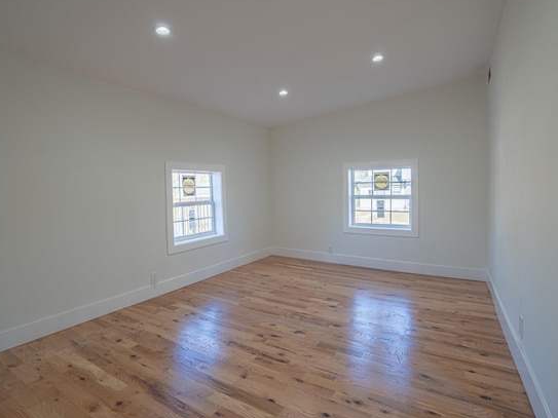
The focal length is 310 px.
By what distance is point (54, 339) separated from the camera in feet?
8.86

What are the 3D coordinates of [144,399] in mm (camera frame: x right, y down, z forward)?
(-847, 1193, 1923)

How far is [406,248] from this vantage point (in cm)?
469

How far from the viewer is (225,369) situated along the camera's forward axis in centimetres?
224

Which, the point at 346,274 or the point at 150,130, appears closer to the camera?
the point at 150,130

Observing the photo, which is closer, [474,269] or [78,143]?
[78,143]

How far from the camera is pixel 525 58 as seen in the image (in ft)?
6.55

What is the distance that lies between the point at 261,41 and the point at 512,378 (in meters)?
3.19

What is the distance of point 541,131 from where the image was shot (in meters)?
1.70

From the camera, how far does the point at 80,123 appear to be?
2982mm

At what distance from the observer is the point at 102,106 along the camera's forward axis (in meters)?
3.16

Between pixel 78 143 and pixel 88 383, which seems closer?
pixel 88 383

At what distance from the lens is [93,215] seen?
122 inches

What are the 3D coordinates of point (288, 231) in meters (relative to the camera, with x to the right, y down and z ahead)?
(0.17, 0.43, 5.83)

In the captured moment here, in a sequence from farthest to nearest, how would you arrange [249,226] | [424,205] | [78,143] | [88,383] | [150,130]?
[249,226], [424,205], [150,130], [78,143], [88,383]

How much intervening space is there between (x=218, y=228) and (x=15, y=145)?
9.17ft

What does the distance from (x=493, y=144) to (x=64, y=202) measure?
4.54m

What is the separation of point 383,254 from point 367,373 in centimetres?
293

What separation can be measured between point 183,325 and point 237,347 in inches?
28.5

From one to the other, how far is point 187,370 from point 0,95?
2.66 m

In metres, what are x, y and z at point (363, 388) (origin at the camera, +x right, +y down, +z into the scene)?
(0.54, 1.16, 2.01)

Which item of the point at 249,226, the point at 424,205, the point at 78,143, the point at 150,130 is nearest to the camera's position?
the point at 78,143

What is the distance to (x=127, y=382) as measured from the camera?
2.08m
